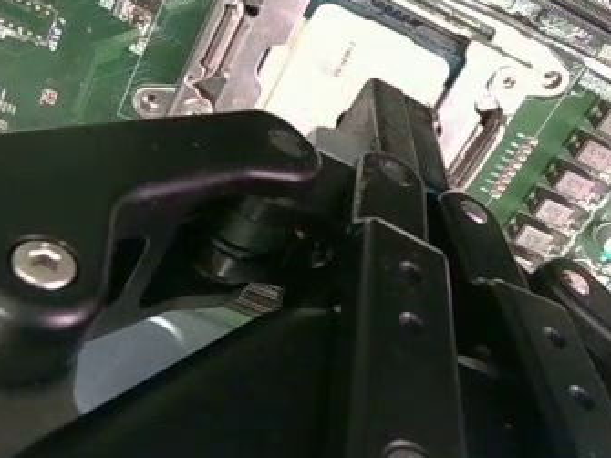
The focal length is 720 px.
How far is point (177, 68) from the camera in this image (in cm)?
19.6

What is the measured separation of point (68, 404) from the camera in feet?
0.236

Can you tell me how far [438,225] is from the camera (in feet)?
0.395

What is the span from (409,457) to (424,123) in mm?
94

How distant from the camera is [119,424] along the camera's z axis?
0.066 m

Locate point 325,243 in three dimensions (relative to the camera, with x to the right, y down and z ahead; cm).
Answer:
(0.3, 0.2, 10.9)

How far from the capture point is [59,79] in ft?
0.651

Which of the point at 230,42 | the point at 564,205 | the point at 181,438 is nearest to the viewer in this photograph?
the point at 181,438

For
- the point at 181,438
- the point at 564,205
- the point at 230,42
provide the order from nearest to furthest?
1. the point at 181,438
2. the point at 230,42
3. the point at 564,205

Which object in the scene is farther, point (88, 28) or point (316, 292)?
point (88, 28)

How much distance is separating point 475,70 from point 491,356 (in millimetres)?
108

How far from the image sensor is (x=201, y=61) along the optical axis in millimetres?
188

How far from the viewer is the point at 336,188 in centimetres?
11.6

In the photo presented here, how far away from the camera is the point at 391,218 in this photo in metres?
0.107

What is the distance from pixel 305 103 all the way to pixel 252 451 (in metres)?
0.134

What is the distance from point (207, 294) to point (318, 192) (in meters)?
0.023

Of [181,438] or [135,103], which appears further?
[135,103]

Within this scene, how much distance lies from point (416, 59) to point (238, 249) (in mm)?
97

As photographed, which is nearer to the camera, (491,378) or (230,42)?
(491,378)

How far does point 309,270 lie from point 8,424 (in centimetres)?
5.1

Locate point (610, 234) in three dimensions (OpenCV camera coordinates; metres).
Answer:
(0.091, 0.002, 0.213)

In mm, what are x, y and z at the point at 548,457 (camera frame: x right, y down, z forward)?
(26, 24, 77)

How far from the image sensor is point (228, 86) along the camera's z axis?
19.0 centimetres
